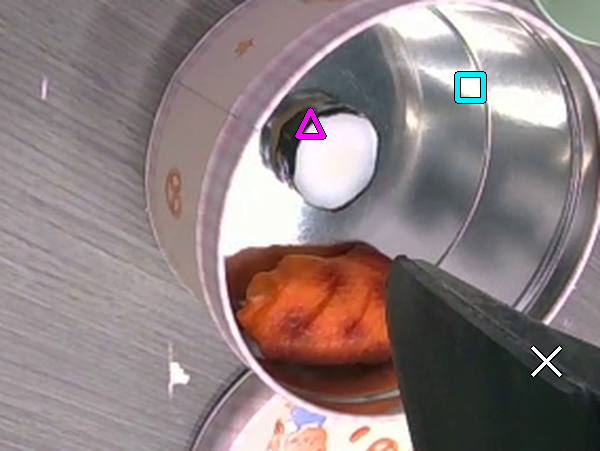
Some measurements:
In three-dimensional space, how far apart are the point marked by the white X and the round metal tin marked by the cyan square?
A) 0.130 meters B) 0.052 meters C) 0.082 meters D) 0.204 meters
D)
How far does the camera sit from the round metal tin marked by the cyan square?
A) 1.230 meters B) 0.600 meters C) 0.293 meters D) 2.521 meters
C)
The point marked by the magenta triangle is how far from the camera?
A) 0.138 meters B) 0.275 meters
B)
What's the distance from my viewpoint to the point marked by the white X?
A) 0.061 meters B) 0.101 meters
B)
